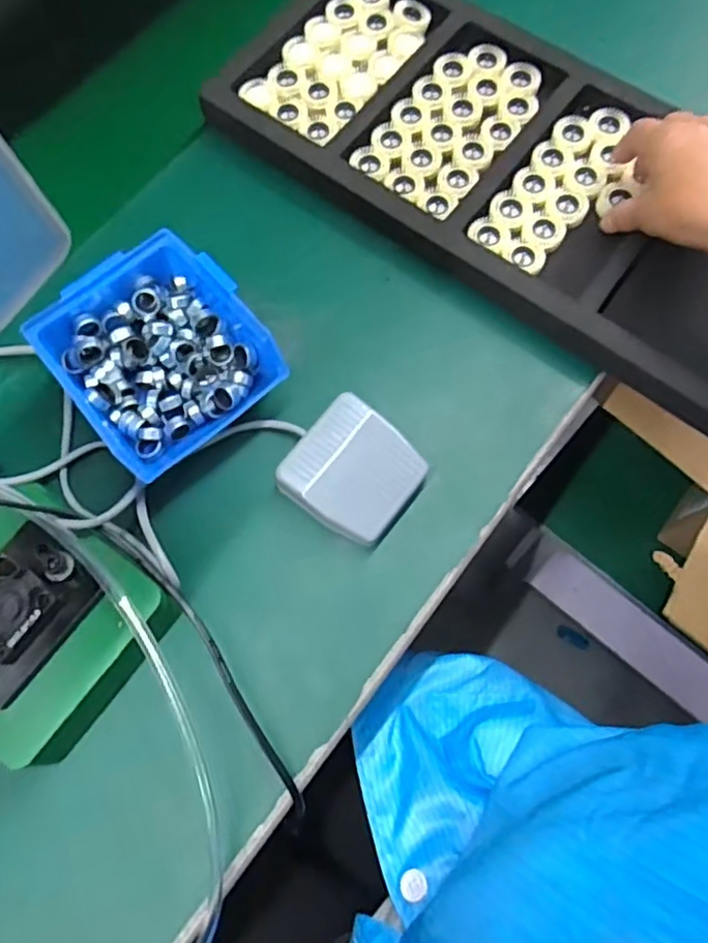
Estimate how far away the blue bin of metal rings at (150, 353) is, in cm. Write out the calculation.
Endpoints: (97, 265), (224, 430)
Actual span ≈ 14.5 cm
Span in pixels = sqrt((224 - 97)^2 + (430 - 265)^2) = 208 px
Focal length ≈ 650 px
Depth = focal length * actual span / span in pixels = 650 * 14.5 / 208 = 45.3 cm
